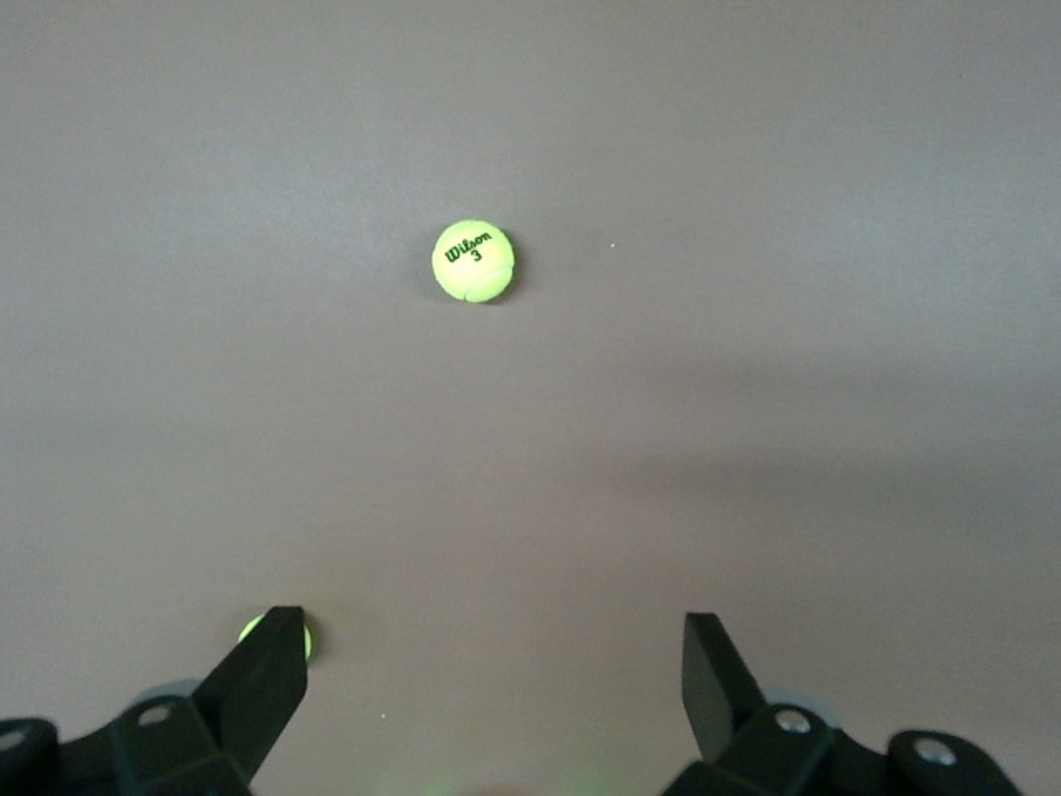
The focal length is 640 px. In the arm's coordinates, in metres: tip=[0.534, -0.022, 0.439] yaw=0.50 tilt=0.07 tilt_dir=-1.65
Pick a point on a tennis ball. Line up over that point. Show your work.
Tennis ball: at (473, 261)
Going straight down, the gripper lands at: (542, 402)
Offset right in the picture ≈ -0.052 m
Offset up in the picture ≈ 0.125 m
Picture right, in the arm's axes = (cos(yaw), sin(yaw)) = (cos(0.50), sin(0.50)) = (0.878, 0.479)
Picture up, in the arm's axes = (-sin(yaw), cos(yaw)) = (-0.479, 0.878)
Move = offset right · picture right + offset up · picture up = -0.052 · (0.878, 0.479) + 0.125 · (-0.479, 0.878) = (-0.106, 0.085) m
Target = tip + move = (0.534, -0.022) + (-0.106, 0.085) = (0.428, 0.063) m
Distance to move = √((-0.106)² + 0.085²) = 0.136 m
Lined up to begin with (within 0.02 m)? 0.136 ≥ 0.02, so no
